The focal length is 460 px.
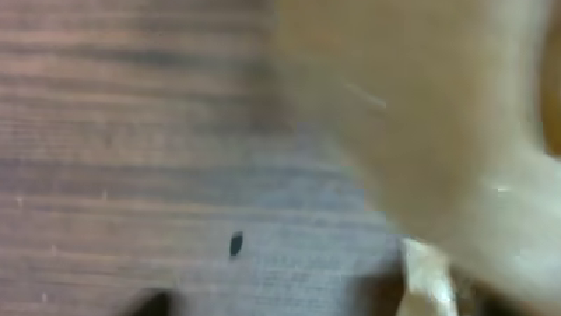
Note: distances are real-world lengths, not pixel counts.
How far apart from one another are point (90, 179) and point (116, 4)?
0.054 m

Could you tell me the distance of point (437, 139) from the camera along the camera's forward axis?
121mm

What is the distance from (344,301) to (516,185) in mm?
67

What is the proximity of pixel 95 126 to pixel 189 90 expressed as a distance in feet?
0.102

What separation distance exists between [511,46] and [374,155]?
4.6 cm

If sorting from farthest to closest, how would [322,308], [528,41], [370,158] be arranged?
[322,308]
[370,158]
[528,41]

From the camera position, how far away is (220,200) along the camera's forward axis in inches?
5.58

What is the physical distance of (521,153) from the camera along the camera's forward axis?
0.390 feet

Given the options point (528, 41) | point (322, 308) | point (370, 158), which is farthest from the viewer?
point (322, 308)

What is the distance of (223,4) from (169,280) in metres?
0.091

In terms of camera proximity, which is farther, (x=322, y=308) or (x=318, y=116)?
(x=322, y=308)

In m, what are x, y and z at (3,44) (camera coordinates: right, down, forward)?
(-0.075, -0.031, 0.133)

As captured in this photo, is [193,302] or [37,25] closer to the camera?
[37,25]

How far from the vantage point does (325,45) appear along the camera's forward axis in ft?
0.387

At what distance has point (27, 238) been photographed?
159mm

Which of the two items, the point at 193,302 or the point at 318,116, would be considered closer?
the point at 318,116

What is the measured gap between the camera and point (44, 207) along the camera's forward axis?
153 millimetres

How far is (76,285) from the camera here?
0.164 metres

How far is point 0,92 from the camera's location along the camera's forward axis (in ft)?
0.455

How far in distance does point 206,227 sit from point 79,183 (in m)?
0.041

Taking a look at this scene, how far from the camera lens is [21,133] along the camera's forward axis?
0.470 feet

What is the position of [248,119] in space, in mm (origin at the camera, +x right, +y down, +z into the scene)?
(-9, -11, 130)

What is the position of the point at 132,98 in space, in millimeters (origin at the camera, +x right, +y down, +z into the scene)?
(-41, -17, 133)
